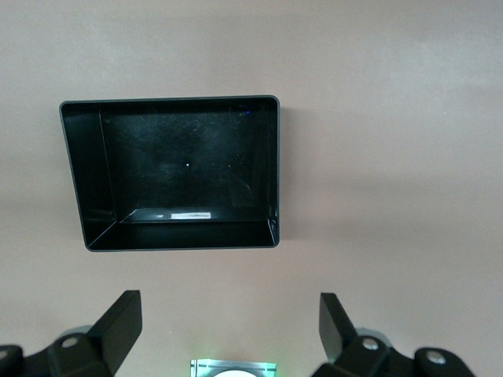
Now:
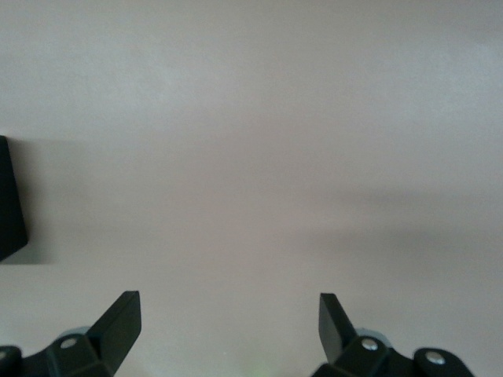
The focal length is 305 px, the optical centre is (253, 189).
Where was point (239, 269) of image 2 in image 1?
[184, 253]
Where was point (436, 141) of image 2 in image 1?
[376, 135]
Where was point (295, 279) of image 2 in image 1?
[239, 263]
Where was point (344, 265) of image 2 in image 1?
[286, 251]
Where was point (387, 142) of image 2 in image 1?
[329, 134]
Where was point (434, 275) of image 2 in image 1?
[369, 262]
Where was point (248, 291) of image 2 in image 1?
[193, 274]
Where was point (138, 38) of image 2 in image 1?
[79, 12]
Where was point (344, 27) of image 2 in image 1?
[291, 16]
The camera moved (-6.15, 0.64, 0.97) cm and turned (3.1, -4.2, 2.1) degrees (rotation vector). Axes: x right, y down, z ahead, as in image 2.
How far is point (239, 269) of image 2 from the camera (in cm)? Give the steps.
In image 1: (184, 253)
Lens distortion: small
With the camera's turn undone = (184, 253) rotated by (-3.1, 4.2, -2.1) degrees = (209, 272)
Disparity in x = 209 - 239 = -30 px
Pixels from centre = 209 - 253 = -44 px
Depth = (focal length * move right - pixels from centre * move ahead) / disparity = (305 * (-6.15) - (-44) * 0.97) / (-30) = (-1875.75 - (-42.68)) / (-30) = -1833.07 / (-30) = 61.1 cm
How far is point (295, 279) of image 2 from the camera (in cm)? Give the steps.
In image 1: (239, 263)
Lens distortion: small
With the camera's turn undone = (239, 263) rotated by (-3.1, 4.2, -2.1) degrees = (264, 281)
Disparity in x = 264 - 295 = -31 px
Pixels from centre = 264 - 253 = 11 px
Depth = (focal length * move right - pixels from centre * move ahead) / disparity = (305 * (-6.15) - 11 * 0.97) / (-31) = (-1875.75 - 10.67) / (-31) = -1886.42 / (-31) = 60.9 cm
